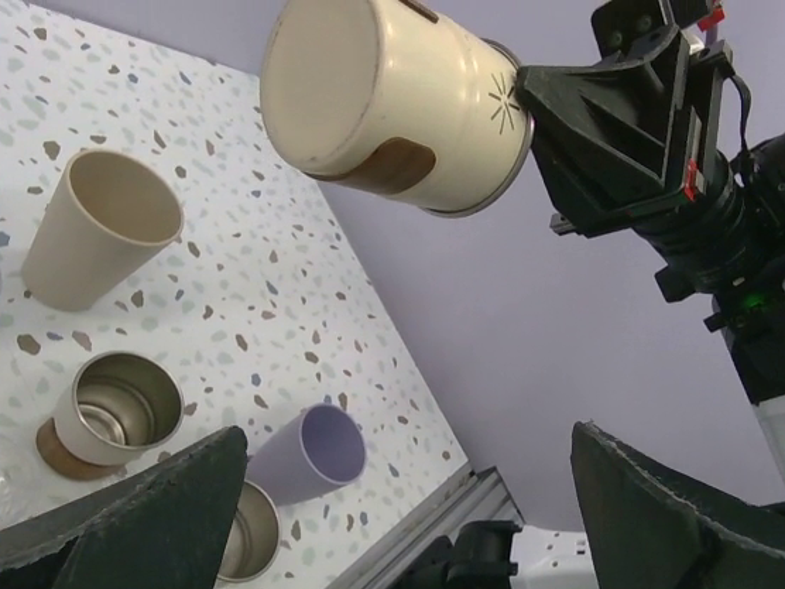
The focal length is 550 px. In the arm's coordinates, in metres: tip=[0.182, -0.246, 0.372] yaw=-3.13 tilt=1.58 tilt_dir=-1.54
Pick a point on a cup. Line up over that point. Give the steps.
Cup: pixel (106, 236)
Spot straight below the gripper: left of the image
Offset right in the image ≈ -0.074 m (measured parallel to the ground, though from here the point appears right of the landing spot)
Offset up in the image ≈ 0.242 m
Image right, in the arm's axes = (cos(yaw), sin(yaw)) = (cos(-3.13), sin(-3.13)) = (-1.000, -0.012)
Image up, in the arm's axes = (-sin(yaw), cos(yaw)) = (0.012, -1.000)
Move = offset right × image right + offset up × image up = -0.074 × (-1.000, -0.012) + 0.242 × (0.012, -1.000) = (0.077, -0.241) m
Target = tip + move = (0.182, -0.246) + (0.077, -0.241) = (0.259, -0.487) m
Length of the move = √(0.077² + (-0.241)²) = 0.253 m
Lined up already (within 0.02 m)? 0.253 ≥ 0.02, so no
